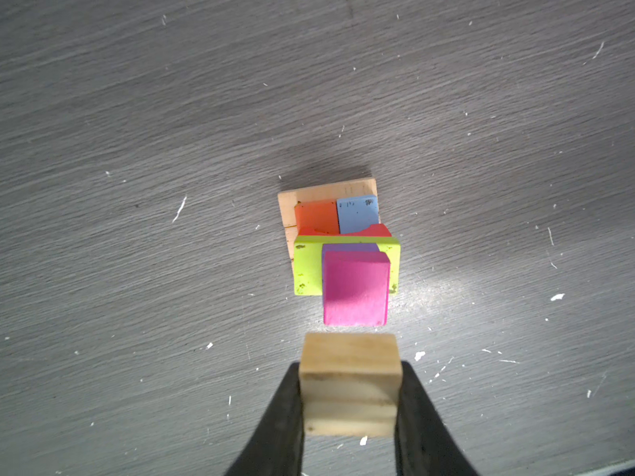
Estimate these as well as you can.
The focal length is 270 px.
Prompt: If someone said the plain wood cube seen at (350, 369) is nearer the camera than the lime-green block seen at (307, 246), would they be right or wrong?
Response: Right.

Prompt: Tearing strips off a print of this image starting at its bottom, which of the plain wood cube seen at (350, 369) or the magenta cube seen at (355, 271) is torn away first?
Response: The plain wood cube.

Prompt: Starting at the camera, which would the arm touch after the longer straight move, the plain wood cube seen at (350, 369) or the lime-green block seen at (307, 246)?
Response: The lime-green block.

